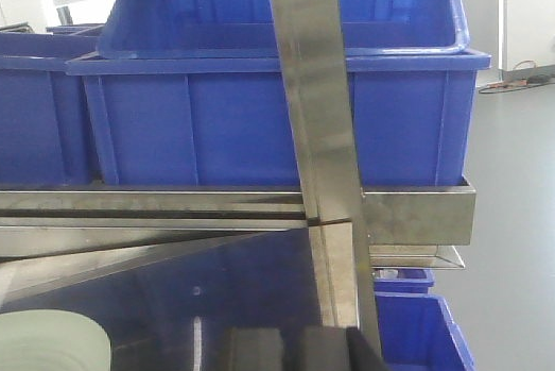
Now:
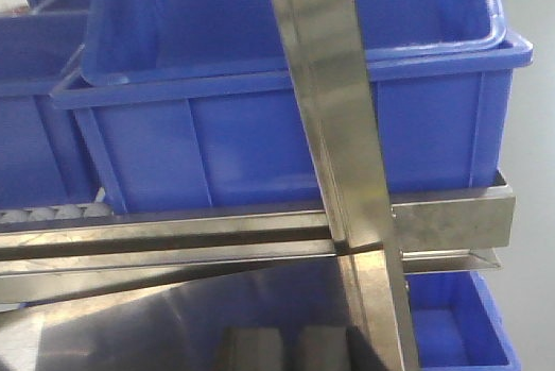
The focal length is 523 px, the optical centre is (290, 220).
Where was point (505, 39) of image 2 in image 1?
[468, 49]
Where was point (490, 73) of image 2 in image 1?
[454, 74]
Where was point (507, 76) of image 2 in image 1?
[469, 79]
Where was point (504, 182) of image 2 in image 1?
[468, 184]
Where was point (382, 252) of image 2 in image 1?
[350, 225]
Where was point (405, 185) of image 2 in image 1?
[377, 180]
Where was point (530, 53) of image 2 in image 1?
[488, 59]
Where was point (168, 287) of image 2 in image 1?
[146, 248]
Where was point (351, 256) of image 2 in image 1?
[321, 227]
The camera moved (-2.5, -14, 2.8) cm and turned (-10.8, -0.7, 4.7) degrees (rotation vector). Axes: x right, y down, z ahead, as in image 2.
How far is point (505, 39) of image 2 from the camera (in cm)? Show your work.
Match in image 1: (468, 49)
Lens distortion: small
With the camera's turn undone = (468, 49) rotated by (10.8, 0.7, -4.7) degrees = (471, -86)
Parallax in y = -86 - 39 = -125 px
Pixels from centre = -86 - 220 = -306 px
Depth = (focal length * move down - pixels from centre * move ahead) / parallax = (523 * (-14) - (-306) * 2.8) / (-125) = (-7322 - (-856.8)) / (-125) = -6465.2 / (-125) = 51.7 cm
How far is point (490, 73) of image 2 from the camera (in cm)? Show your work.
Match in image 1: (454, 74)
Lens distortion: small
With the camera's turn undone = (454, 74) rotated by (10.8, 0.7, -4.7) degrees = (456, -55)
Parallax in y = -55 - 73 = -128 px
Pixels from centre = -55 - 220 = -275 px
Depth = (focal length * move down - pixels from centre * move ahead) / parallax = (523 * (-14) - (-275) * 2.8) / (-128) = (-7322 - (-770)) / (-128) = -6552 / (-128) = 51.2 cm
